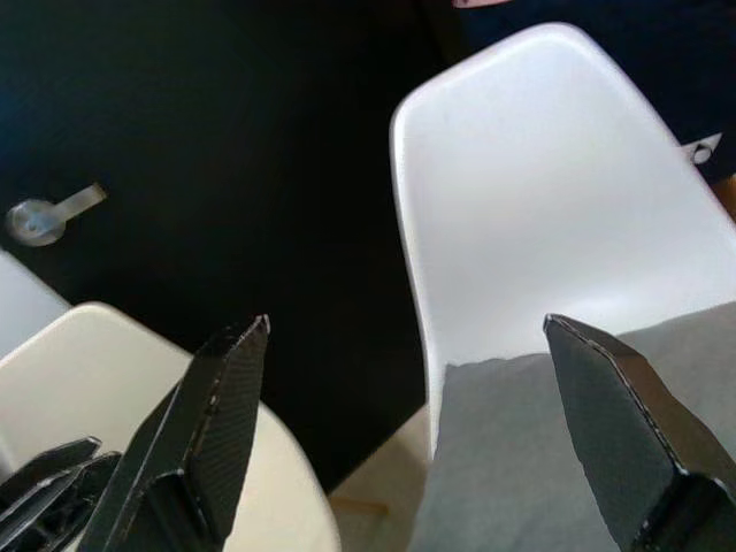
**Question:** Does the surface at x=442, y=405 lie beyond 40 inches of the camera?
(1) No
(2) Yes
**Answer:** (1)

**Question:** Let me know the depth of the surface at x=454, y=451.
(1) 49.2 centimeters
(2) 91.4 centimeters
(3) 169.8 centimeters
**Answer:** (1)

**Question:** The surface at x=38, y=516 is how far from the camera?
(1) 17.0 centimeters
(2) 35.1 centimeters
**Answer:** (1)

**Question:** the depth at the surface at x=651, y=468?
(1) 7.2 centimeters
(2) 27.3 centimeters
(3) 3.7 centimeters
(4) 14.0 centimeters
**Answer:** (1)

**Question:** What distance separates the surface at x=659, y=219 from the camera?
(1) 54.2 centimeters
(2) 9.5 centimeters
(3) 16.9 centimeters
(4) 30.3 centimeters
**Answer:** (1)

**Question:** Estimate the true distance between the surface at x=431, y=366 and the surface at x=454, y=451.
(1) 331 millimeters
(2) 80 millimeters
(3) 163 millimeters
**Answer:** (3)

